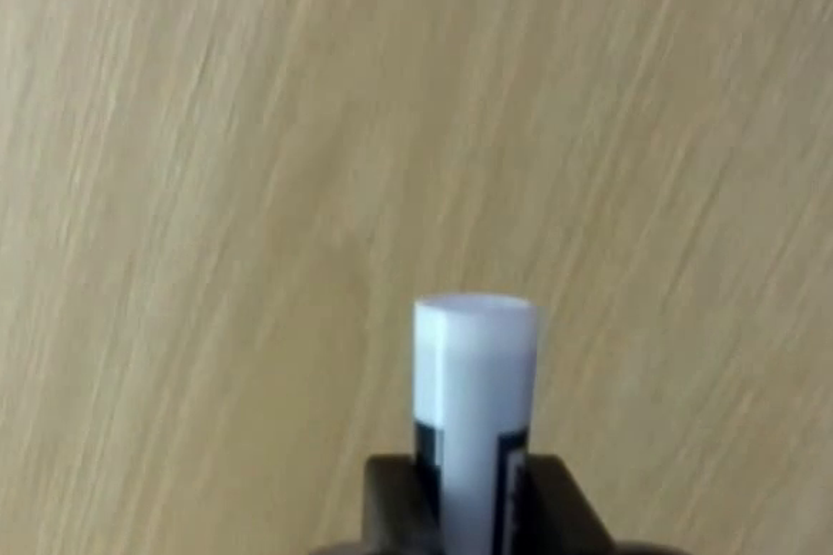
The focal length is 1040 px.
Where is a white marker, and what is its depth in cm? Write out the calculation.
Pixel: (474, 328)
Edges: (420, 472), (520, 474)
Apparent size = √((520 - 420)² + (474 - 472)²) = 100 px
Physical size ≈ 1.5 cm
Distance from the camera = focal length × physical size / apparent size = 1040 × 1.5 / 100 = 15.6 cm
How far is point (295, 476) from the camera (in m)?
0.372
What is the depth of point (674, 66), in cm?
28.5
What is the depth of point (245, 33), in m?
0.326
